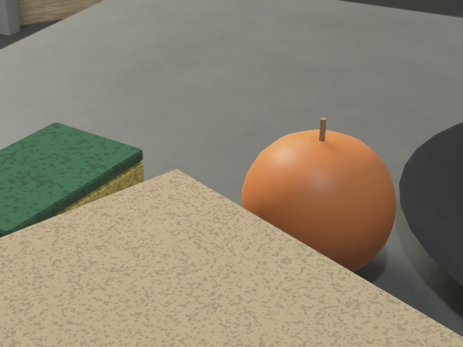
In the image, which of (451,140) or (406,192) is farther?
(451,140)

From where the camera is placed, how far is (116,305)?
0.285 meters

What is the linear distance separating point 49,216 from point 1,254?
48 millimetres

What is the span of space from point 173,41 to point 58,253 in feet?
1.197

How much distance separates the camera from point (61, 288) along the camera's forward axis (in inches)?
11.55

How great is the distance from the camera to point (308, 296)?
0.950ft

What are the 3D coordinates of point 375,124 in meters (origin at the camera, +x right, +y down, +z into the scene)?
(0.091, -0.031, 0.519)

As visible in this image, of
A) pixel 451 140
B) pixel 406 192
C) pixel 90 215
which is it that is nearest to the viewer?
pixel 90 215

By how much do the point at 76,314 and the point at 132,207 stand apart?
7.2 centimetres

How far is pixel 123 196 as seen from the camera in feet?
1.149

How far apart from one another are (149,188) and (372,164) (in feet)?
0.316

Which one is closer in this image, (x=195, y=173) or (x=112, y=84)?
(x=195, y=173)

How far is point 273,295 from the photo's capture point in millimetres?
290

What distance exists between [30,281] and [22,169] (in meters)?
0.101

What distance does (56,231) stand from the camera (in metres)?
0.326

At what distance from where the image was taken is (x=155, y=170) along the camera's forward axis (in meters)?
0.465

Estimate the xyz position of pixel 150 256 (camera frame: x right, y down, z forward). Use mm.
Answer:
(-31, 31, 311)

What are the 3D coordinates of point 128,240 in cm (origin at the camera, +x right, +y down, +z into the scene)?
(-4.0, 2.6, 32.1)

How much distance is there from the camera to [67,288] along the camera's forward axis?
293 mm

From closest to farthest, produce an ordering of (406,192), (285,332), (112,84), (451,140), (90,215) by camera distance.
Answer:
(285,332)
(90,215)
(406,192)
(451,140)
(112,84)

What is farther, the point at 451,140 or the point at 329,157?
the point at 451,140

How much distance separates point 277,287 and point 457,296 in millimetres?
109

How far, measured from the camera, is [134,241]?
12.61 inches
